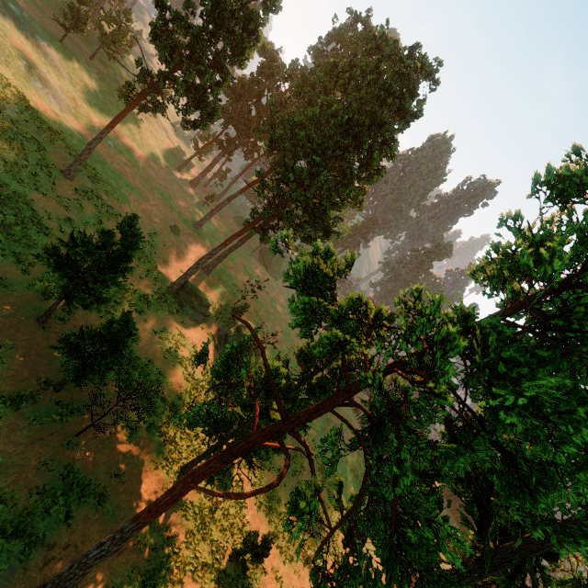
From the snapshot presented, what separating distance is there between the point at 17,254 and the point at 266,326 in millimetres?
31591

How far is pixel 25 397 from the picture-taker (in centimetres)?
1426

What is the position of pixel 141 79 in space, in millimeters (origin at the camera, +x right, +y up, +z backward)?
(-11701, 16509, -22625)

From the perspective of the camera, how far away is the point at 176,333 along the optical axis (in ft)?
93.2

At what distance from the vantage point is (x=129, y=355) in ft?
70.5

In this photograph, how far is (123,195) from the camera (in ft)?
112

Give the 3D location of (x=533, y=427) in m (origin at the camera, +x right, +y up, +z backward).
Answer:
(4.00, -2.23, -4.91)

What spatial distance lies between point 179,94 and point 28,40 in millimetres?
24206

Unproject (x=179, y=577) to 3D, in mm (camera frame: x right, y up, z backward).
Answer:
(-5678, -14069, -14594)

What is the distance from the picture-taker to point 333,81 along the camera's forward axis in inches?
1393

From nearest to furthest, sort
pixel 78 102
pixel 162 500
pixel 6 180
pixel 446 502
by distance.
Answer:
pixel 162 500, pixel 6 180, pixel 78 102, pixel 446 502

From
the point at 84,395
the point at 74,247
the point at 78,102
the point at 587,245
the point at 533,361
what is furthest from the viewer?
the point at 78,102

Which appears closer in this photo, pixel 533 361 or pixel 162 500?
pixel 533 361

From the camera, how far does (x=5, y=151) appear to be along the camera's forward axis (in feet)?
73.2

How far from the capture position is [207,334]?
32.7 m

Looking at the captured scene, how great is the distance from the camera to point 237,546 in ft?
62.1

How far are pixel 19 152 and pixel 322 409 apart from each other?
30.8m

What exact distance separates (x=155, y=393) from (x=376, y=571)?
749 inches

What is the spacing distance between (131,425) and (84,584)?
7.16 m

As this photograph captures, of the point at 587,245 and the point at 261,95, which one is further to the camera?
the point at 261,95

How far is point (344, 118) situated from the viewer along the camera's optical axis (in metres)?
24.8

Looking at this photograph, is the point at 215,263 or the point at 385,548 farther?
the point at 215,263

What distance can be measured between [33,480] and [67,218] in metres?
20.9
